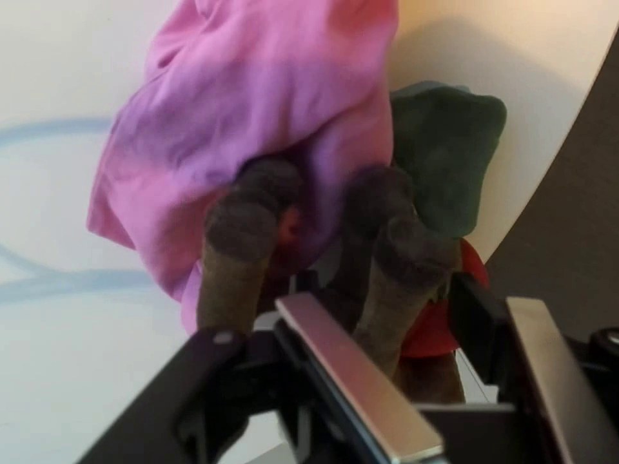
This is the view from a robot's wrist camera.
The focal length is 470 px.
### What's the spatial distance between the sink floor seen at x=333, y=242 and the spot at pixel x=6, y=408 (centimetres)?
I can't tell, because I don't see any sink floor.

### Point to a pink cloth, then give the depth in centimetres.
x=273, y=97, 16.2 cm

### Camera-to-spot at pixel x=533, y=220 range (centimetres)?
142.6 cm from the camera.

